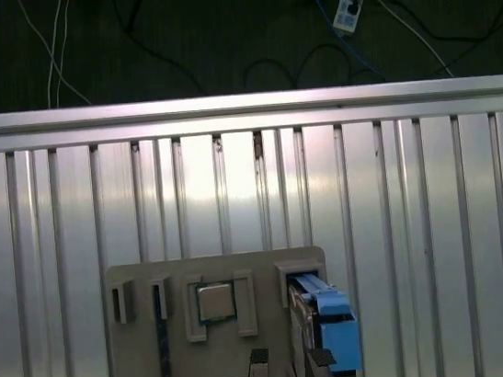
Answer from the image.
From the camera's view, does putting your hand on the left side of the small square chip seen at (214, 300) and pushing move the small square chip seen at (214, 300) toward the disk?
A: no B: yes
B
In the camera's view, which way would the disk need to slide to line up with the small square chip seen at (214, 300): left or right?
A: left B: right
A
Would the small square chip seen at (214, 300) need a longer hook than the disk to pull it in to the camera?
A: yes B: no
A
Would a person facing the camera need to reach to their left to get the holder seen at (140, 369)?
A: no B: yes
A
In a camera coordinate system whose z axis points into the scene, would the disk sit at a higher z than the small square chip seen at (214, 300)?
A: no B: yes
A
